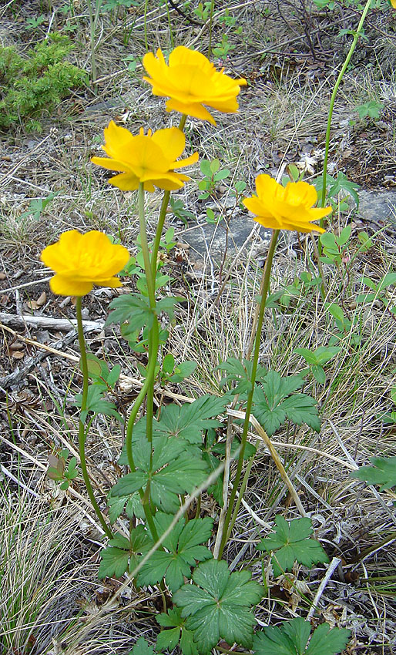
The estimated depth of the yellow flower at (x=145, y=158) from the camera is 12.3in.
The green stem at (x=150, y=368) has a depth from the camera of 13.3in.
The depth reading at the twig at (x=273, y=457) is 17.3in.
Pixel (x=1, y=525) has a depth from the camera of 18.9in.
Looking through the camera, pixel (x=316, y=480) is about 19.4in away.
